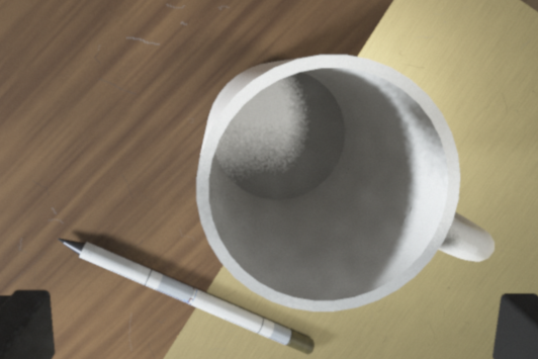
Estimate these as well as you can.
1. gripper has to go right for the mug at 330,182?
Yes.
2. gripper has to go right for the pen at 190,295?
No.
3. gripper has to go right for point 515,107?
Yes.
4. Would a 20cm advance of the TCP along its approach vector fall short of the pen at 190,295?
No.
